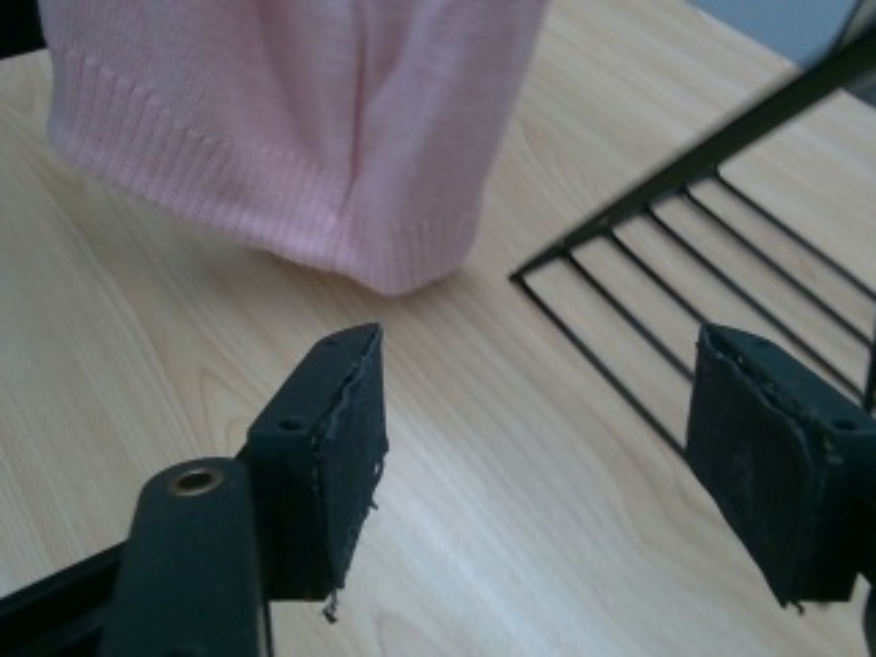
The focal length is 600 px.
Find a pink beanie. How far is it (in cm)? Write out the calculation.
Pixel: (299, 116)
Edge pixels: (58, 147), (496, 147)
Apparent size = 496 − 58 = 438 px
Actual size ≈ 17.6 cm
Distance from the camera = focal length × actual size ÷ apparent size = 600 × 17.6 ÷ 438 = 24.1 cm
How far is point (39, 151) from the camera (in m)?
0.325
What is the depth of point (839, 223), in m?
0.353
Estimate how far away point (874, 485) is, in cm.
6.8
